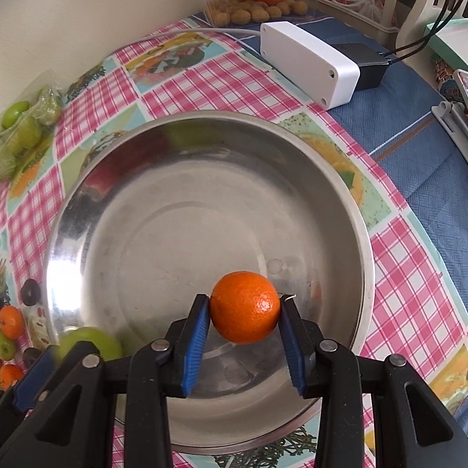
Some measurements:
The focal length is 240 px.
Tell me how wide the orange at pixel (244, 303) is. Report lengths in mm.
Approximately 34 millimeters.
